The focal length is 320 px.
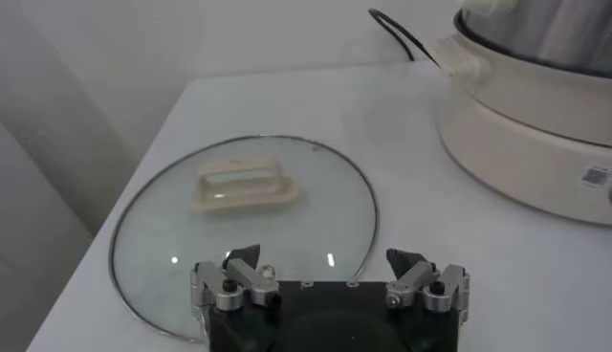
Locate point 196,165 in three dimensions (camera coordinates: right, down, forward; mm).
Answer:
(-145, -15, 409)

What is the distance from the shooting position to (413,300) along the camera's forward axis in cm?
14.9

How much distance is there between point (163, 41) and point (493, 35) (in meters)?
0.547

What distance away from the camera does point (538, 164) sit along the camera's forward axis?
299 mm

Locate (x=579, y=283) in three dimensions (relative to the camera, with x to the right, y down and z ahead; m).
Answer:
(0.233, 0.091, 0.268)

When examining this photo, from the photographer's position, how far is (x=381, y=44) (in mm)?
618

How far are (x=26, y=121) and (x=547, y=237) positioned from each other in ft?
3.055

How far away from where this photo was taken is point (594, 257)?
11.22 inches

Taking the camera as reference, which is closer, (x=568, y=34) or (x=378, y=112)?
(x=568, y=34)

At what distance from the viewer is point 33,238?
1.884 feet

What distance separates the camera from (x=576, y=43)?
236 mm

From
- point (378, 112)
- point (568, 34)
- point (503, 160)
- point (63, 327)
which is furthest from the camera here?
point (378, 112)

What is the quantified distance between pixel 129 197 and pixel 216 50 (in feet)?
1.162

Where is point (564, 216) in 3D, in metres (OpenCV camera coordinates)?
(0.258, 0.039, 0.313)

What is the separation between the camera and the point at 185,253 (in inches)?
12.03

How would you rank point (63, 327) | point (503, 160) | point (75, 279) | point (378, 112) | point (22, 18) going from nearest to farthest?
point (63, 327) → point (75, 279) → point (503, 160) → point (378, 112) → point (22, 18)

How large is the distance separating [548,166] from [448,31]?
419mm

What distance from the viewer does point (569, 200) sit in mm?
300

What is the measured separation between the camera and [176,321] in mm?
253

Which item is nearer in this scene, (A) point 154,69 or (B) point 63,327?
(B) point 63,327

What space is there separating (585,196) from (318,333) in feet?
1.008

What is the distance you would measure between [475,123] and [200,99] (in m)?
0.447

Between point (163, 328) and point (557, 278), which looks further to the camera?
point (557, 278)
